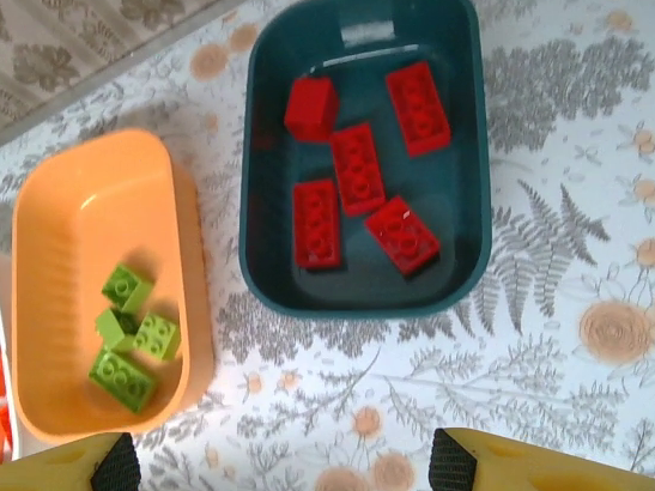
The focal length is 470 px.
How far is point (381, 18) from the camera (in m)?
0.360
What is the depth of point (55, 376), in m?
0.402
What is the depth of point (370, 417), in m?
0.343
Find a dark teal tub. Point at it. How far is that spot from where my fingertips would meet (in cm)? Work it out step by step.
Where the fingertips would meet: at (284, 452), depth: about 9.3 cm
Dark teal tub: at (259, 167), depth: about 35.5 cm
Ahead = object depth - fingertip depth = 35.5 - 9.3 = 26.2 cm
Right of the fingertips: about -1.6 cm
Down from the fingertips: about -11.6 cm
Distance = sqrt(ahead^2 + right^2 + down^2) = sqrt(26.2^2 + (-1.6)^2 + (-11.6)^2) = 28.7 cm
